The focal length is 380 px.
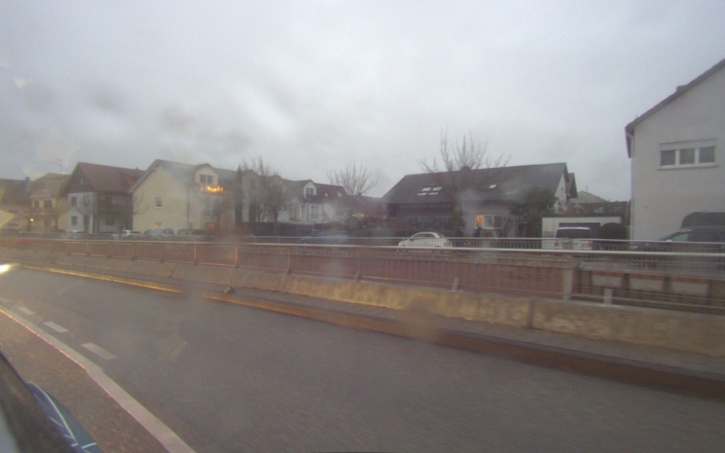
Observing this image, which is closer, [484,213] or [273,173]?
[484,213]

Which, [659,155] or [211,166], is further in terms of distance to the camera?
[211,166]

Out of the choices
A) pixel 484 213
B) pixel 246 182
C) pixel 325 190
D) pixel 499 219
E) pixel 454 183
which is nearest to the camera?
pixel 454 183

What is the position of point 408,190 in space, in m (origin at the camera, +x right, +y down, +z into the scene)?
(5.67, -3.81, 41.86)

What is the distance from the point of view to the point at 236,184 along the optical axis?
4071 centimetres

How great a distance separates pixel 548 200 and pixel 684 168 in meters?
10.1

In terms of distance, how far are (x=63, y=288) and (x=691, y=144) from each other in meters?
26.6

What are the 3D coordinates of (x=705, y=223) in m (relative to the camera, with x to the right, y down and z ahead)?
(16.90, -0.07, 18.26)

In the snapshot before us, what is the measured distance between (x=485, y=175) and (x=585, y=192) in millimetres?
46263

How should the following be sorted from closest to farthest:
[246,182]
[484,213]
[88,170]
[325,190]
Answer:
[484,213]
[246,182]
[88,170]
[325,190]

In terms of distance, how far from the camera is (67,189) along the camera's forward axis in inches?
2177

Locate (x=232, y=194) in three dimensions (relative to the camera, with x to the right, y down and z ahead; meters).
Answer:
(-13.79, -3.33, 41.60)

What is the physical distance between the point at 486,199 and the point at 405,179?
12.8 meters

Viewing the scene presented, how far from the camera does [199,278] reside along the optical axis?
10.2m

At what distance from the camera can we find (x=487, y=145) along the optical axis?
57.0 ft

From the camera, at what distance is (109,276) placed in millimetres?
12143

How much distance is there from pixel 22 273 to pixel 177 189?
2964cm

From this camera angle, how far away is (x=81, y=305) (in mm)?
7718

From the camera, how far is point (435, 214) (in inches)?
1553

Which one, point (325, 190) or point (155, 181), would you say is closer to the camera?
point (155, 181)

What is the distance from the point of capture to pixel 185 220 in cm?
4200

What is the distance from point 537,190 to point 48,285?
2946cm

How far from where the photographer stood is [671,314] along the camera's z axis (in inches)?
415
